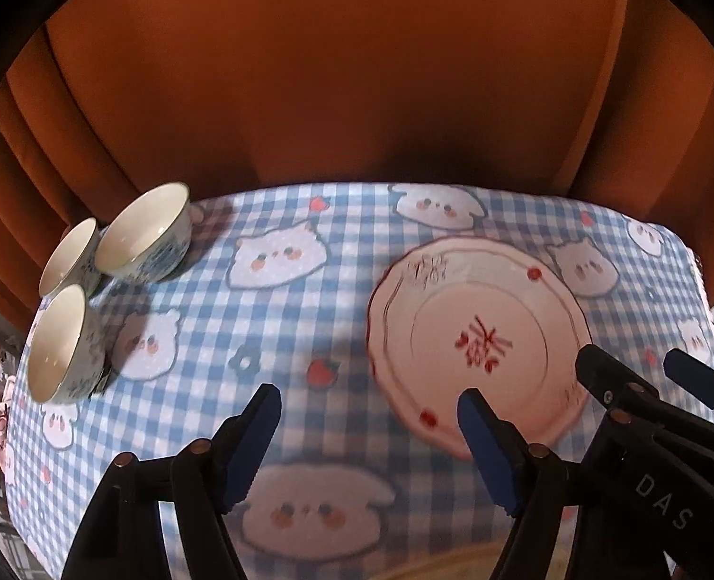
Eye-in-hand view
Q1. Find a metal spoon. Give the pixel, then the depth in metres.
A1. no metal spoon in this image

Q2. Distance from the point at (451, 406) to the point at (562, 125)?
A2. 0.311 m

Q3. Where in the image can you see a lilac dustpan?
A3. lilac dustpan not found

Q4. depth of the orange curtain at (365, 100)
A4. 0.251 m

